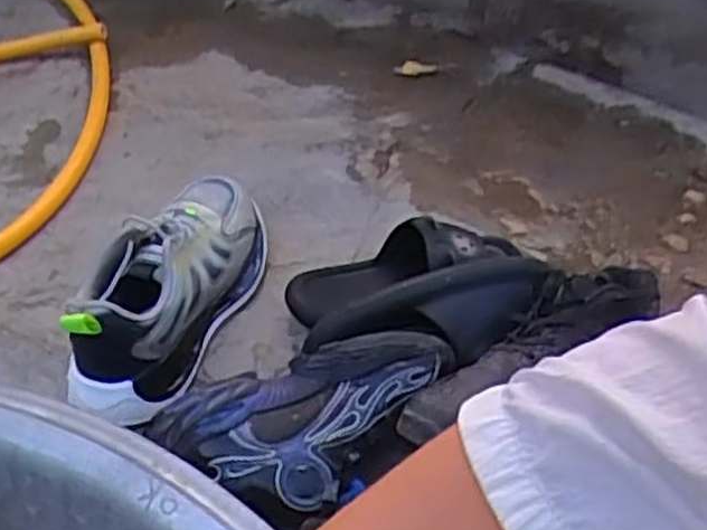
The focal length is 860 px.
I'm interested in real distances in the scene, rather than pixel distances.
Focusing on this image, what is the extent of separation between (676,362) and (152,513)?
25.6 centimetres

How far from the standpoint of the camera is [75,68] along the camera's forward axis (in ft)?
3.58

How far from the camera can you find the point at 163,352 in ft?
2.28

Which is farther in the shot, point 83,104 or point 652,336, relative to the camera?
point 83,104

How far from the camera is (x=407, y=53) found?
1.17 m

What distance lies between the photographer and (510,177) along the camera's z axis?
99.3cm

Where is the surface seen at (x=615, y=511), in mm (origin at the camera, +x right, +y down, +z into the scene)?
(84, 79, 282)

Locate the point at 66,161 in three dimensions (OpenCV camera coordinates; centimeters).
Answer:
(-32.3, -11.7, 94.8)

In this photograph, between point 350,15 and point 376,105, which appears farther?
point 350,15

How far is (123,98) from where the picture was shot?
106.1cm

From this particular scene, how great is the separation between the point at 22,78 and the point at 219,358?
54.7 cm

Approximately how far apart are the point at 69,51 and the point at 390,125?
44.4 centimetres

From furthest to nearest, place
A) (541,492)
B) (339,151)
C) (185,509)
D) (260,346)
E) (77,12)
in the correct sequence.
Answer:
1. (77,12)
2. (339,151)
3. (260,346)
4. (185,509)
5. (541,492)

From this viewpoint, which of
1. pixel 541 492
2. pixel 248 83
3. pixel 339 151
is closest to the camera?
pixel 541 492

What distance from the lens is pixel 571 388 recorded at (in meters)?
0.30

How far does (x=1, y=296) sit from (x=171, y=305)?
0.22 m

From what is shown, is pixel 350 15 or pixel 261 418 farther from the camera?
pixel 350 15

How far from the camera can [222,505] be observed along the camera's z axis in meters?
0.41

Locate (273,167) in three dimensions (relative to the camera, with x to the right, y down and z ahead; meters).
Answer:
(-0.091, -0.111, 0.963)

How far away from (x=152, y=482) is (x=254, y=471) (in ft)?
0.61

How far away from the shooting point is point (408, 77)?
3.743 feet

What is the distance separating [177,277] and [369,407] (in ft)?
0.64

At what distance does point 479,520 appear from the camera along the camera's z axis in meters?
0.30
